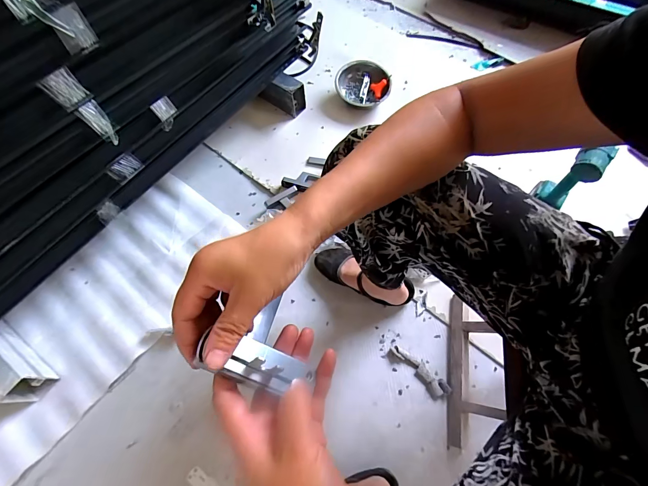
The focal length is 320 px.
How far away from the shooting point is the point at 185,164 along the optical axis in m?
1.013

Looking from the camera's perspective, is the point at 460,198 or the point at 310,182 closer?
the point at 460,198

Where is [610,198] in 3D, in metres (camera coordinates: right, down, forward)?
(0.802, -0.124, 0.869)

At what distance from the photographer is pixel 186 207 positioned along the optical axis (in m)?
0.939

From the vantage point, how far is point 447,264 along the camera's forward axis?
0.409 m

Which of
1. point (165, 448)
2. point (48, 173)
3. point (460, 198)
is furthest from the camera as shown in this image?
point (165, 448)

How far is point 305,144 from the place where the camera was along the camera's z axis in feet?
3.383

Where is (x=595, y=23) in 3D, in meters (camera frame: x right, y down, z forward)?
(1.021, -0.824, 1.143)

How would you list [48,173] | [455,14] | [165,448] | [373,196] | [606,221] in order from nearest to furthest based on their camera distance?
[373,196], [48,173], [165,448], [606,221], [455,14]

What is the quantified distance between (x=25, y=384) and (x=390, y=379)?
76.3 centimetres

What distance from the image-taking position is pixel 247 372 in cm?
25.5

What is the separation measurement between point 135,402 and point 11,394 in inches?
8.86

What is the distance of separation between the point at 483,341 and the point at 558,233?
44.1 cm

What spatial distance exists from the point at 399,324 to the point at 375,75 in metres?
0.836

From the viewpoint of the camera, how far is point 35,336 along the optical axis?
0.806 m

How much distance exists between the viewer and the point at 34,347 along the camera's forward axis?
0.797 m

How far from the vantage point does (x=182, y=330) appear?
250 millimetres

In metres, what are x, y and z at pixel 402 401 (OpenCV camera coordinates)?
(0.173, 0.347, 0.719)

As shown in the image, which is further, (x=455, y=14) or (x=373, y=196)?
(x=455, y=14)

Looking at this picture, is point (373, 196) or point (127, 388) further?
point (127, 388)

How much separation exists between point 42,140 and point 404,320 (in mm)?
826

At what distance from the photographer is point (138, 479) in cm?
69.6

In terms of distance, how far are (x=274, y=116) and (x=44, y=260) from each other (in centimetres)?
72.0
